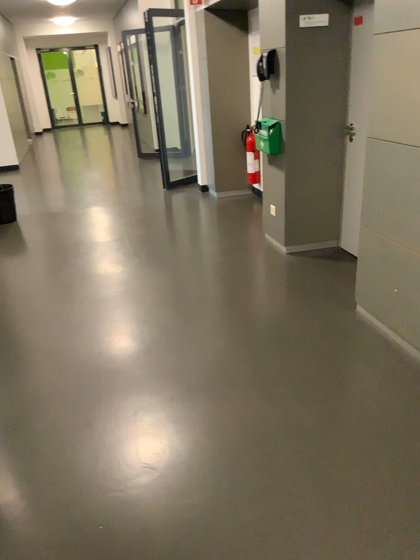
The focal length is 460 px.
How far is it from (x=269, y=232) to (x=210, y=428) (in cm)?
237

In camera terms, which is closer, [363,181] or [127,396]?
[127,396]

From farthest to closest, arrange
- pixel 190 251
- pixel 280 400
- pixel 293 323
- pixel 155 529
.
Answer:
1. pixel 190 251
2. pixel 293 323
3. pixel 280 400
4. pixel 155 529

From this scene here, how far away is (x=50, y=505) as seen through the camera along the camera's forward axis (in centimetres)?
178

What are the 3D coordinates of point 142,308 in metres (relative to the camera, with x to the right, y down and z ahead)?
(-0.47, 0.24, 3.23)

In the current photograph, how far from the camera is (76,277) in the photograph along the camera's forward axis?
381cm

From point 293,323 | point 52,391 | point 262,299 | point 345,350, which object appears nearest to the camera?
point 52,391

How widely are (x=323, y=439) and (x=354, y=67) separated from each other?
2.62 metres

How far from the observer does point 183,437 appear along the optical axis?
206cm

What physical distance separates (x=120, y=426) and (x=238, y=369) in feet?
2.29

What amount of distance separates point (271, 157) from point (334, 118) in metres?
0.56

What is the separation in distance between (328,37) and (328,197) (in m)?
1.19

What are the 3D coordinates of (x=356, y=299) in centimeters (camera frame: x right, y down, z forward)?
(92, 16, 288)

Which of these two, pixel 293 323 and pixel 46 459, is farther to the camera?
pixel 293 323

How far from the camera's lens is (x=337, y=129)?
3.62 metres

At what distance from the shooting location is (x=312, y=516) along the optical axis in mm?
1659

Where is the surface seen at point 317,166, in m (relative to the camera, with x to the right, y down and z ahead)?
(0.87, -0.87, 3.74)

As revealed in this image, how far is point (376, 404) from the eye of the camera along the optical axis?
217cm

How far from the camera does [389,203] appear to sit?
95.7 inches

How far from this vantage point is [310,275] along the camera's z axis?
11.6ft

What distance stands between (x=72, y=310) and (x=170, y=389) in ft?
4.01

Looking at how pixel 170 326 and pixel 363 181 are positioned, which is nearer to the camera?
pixel 363 181

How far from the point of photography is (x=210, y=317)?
305 centimetres
